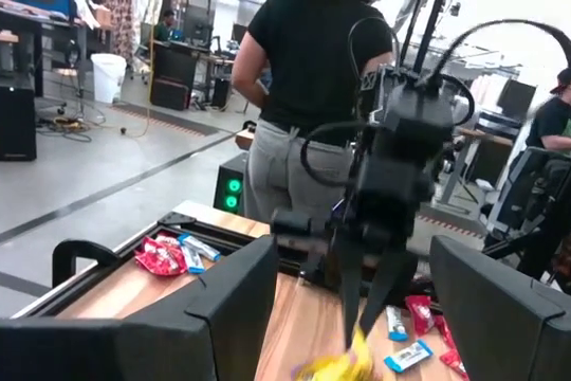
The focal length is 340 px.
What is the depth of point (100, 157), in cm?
321.9
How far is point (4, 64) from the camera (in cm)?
313.3
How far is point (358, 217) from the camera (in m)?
0.292
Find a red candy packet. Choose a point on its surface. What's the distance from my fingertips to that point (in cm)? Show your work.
Where the fingertips would meet: at (358, 253), depth ≈ 11.0 cm
Red candy packet: at (417, 302), depth ≈ 67.2 cm
Forward = object depth - fingertip depth = 67.2 - 11.0 = 56.2 cm
Right of the fingertips ≈ 16.7 cm
Down from the fingertips ≈ 19.5 cm
Total distance = √(forward² + right² + down²) = √(56.2² + 16.7² + 19.5²) = 61.8 cm
